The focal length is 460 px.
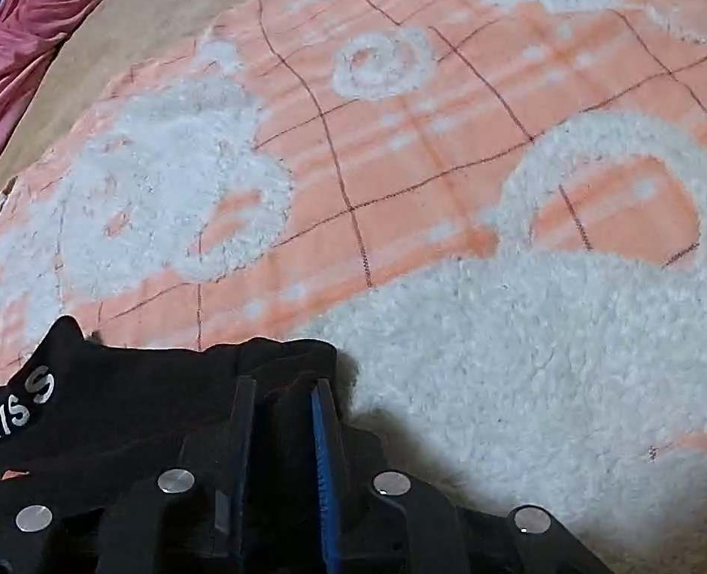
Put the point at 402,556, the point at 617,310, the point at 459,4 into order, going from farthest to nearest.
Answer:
the point at 459,4, the point at 617,310, the point at 402,556

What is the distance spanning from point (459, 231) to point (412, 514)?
0.112 metres

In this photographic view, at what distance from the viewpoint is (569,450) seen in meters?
0.113

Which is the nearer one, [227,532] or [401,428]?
[227,532]

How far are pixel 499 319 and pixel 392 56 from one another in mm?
165

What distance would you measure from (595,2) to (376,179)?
0.164 meters

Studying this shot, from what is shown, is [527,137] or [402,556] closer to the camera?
[402,556]

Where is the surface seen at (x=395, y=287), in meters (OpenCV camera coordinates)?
(0.015, 0.000, 0.162)

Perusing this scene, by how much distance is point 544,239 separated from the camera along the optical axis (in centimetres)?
14.7

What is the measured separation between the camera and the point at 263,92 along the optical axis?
0.265 m

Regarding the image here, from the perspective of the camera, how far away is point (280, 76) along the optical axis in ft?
0.879

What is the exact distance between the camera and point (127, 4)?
725 mm

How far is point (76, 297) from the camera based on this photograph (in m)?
0.250

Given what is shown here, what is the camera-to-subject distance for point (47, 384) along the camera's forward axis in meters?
0.198

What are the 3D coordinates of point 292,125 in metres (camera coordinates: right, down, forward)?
(-0.031, -0.087, 0.235)

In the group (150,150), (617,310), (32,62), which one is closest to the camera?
(617,310)

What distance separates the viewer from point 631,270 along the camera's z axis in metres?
0.127

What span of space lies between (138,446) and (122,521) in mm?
111

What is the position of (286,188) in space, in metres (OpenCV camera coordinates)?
(-0.031, -0.047, 0.212)

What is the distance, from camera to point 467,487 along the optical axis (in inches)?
4.74

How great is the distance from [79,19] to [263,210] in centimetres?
123.7

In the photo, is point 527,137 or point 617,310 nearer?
point 617,310

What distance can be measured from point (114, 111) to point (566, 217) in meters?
0.394
